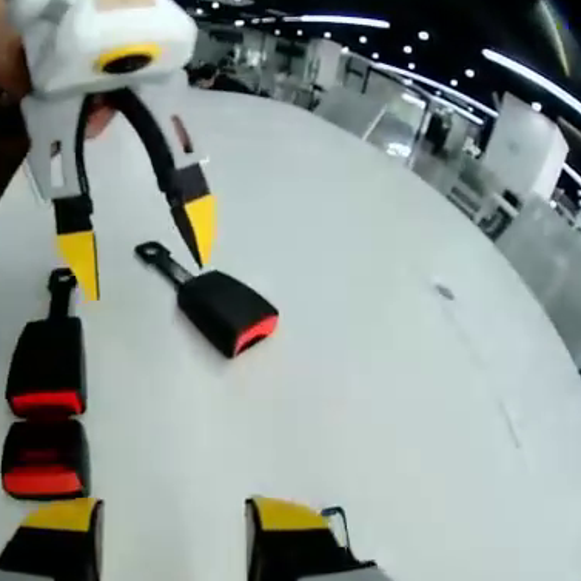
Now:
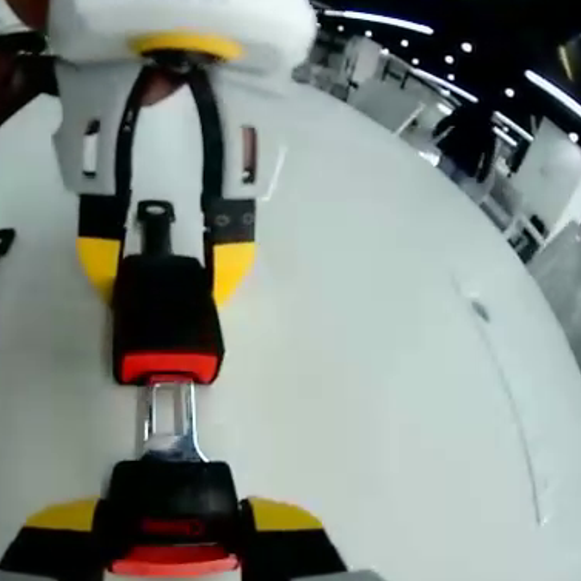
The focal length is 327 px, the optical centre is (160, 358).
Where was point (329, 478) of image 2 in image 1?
[338, 420]
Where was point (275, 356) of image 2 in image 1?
[287, 344]
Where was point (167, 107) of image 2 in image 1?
hidden
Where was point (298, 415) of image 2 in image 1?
[309, 381]
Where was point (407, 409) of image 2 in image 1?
[388, 372]
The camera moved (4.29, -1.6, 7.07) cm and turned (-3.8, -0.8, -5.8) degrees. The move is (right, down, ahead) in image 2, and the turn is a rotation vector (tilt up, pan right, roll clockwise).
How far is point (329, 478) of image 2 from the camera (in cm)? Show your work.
In image 1: (338, 420)
Lens distortion: too large to triangulate
Depth ≈ 14.2 cm
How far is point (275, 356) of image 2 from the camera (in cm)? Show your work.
In image 1: (287, 344)
Lens distortion: too large to triangulate
Depth ≈ 17.9 cm
